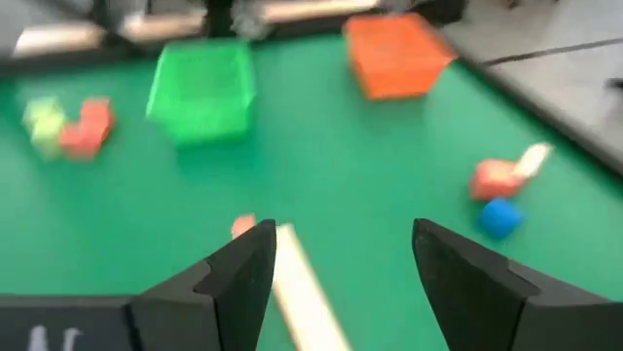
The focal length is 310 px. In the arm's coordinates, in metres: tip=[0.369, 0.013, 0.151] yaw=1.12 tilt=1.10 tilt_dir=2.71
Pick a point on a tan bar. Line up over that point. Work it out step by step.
Tan bar: at (304, 298)
Where the gripper would land: below the picture
Offset right in the picture: about -0.022 m
Offset up in the picture: about 0.036 m
Picture right, in the arm's axes = (cos(yaw), sin(yaw)) = (cos(1.12), sin(1.12)) = (0.436, 0.900)
Picture up, in the arm's axes = (-sin(yaw), cos(yaw)) = (-0.900, 0.436)
Move = offset right * picture right + offset up * picture up = -0.022 * (0.436, 0.900) + 0.036 * (-0.900, 0.436) = (-0.042, -0.004) m
Target = tip + move = (0.369, 0.013) + (-0.042, -0.004) = (0.327, 0.009) m
Length of the move = sqrt((-0.042)^2 + (-0.004)^2) = 0.042 m
Already lined up (within 0.02 m)? 0.042 >= 0.02, so no
